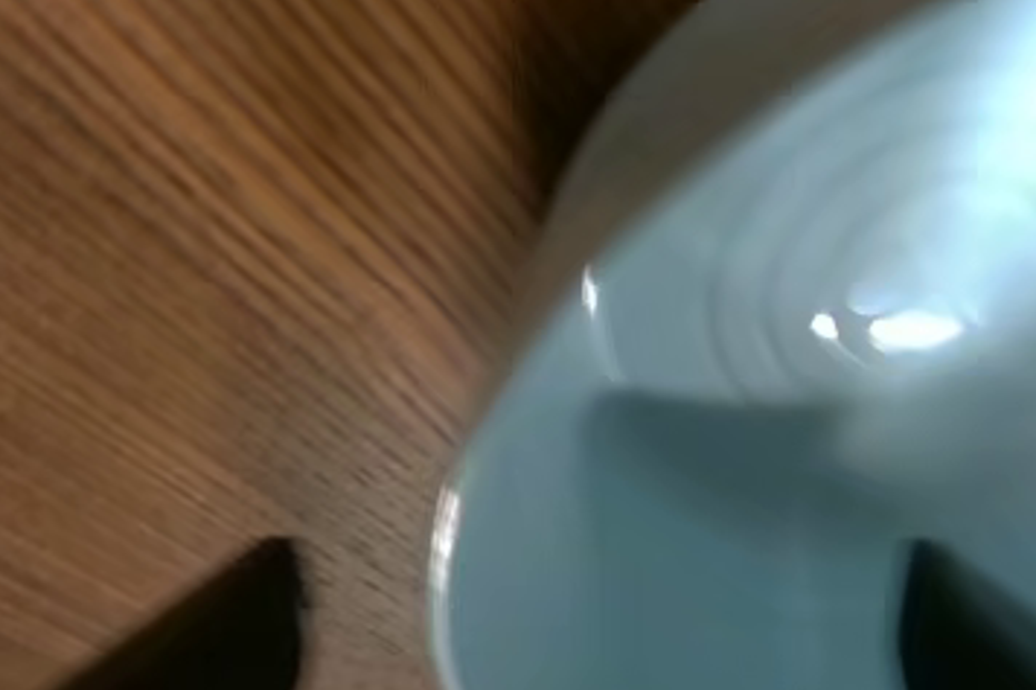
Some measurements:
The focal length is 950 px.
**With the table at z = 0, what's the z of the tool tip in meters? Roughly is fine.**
Approx. 0.03 metres.

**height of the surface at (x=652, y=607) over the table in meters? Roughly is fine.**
Approx. 0.03 metres.

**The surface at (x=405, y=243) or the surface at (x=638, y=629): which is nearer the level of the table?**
The surface at (x=405, y=243).

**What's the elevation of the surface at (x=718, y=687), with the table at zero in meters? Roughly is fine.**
Approx. 0.03 metres.

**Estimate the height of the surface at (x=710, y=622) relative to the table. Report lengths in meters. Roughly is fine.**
Approx. 0.03 metres.

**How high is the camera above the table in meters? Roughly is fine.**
Approx. 0.09 metres.

